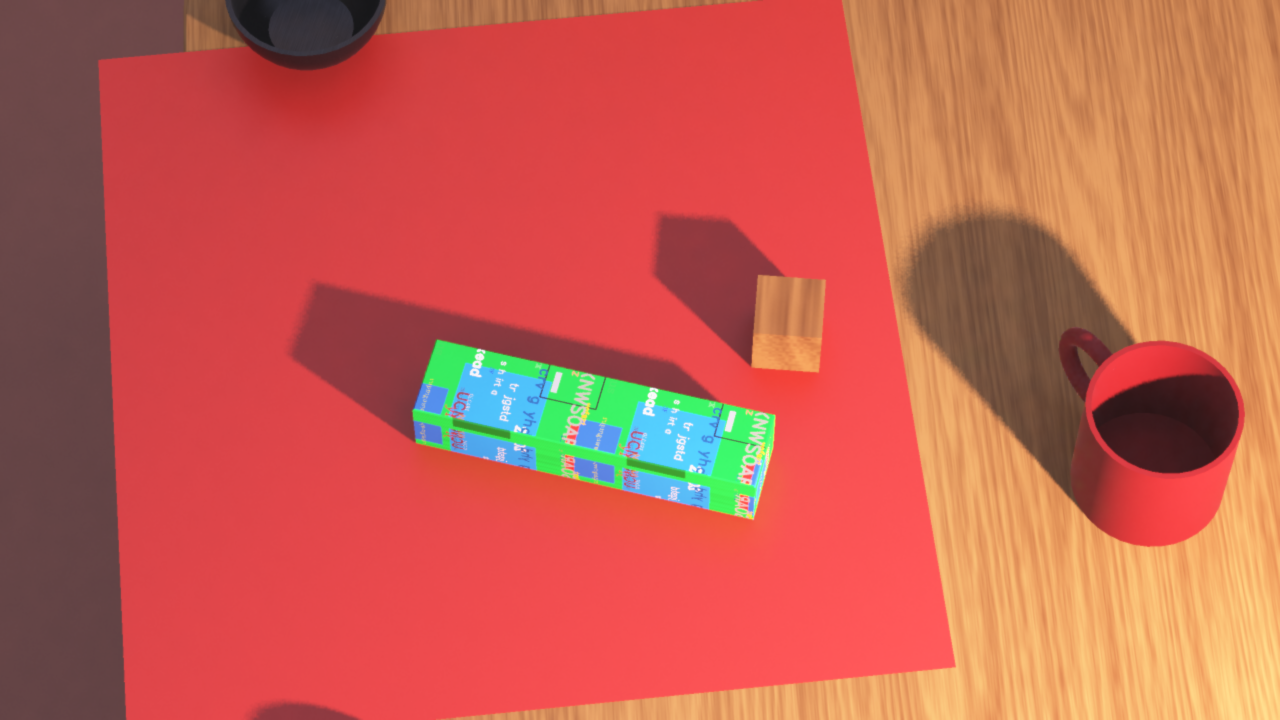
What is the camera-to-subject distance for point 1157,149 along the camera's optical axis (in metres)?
2.004

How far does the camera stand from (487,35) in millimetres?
2043

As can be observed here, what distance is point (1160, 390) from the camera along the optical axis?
189.3 centimetres

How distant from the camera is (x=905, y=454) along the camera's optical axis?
1.906 meters

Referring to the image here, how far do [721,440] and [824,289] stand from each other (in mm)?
108

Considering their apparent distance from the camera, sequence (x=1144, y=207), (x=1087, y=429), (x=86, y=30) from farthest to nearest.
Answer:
(x=86, y=30)
(x=1144, y=207)
(x=1087, y=429)

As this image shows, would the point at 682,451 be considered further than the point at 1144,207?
No

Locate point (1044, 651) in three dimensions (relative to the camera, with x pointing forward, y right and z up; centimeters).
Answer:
(184.8, 20.9, -15.0)

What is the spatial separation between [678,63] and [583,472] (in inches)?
10.81

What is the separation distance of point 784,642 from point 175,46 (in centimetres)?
128.6

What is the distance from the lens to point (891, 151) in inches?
78.88

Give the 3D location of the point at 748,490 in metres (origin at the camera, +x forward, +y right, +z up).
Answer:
(1.859, 0.056, -0.068)

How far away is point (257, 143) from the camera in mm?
2006

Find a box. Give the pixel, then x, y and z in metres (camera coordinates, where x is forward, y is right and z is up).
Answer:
(594, 428), at (1.872, -0.024, -0.036)

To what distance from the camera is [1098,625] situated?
185.6 centimetres

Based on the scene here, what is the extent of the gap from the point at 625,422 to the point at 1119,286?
0.959ft

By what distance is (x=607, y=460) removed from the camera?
6.136 feet

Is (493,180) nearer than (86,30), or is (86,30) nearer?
(493,180)
